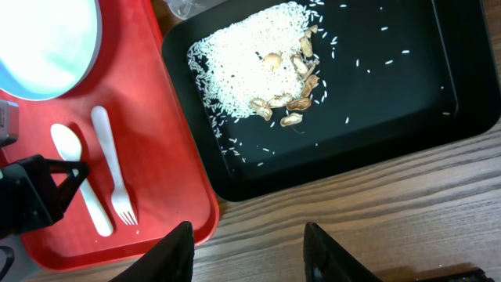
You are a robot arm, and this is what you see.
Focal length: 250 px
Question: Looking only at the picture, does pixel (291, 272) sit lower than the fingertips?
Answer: Yes

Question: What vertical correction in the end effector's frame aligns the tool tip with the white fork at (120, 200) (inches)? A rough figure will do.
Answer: 5 in down

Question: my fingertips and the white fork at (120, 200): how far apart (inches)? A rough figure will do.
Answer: About 11 in

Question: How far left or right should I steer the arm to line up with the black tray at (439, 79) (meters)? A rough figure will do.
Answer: 0.19 m to the right

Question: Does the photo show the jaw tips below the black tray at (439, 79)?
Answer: Yes

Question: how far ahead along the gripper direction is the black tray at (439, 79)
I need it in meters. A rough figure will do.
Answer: About 0.18 m

